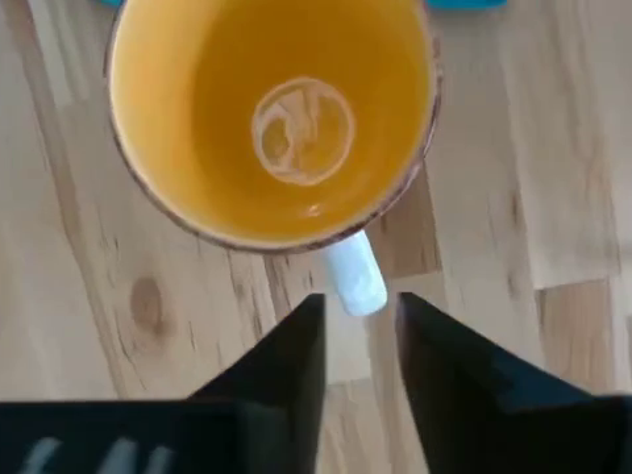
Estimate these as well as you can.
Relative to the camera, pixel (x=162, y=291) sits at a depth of 22 cm.
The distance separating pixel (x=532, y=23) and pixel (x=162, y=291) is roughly 22 cm.
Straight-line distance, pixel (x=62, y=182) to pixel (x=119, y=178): 3 cm.
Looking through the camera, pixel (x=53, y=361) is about 23 cm away.
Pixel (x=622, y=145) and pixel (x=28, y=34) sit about 29 cm from each other.
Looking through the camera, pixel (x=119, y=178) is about 22 cm away.
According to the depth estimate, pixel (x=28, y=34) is 21 cm from the camera.
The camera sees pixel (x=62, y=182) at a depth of 22 cm.
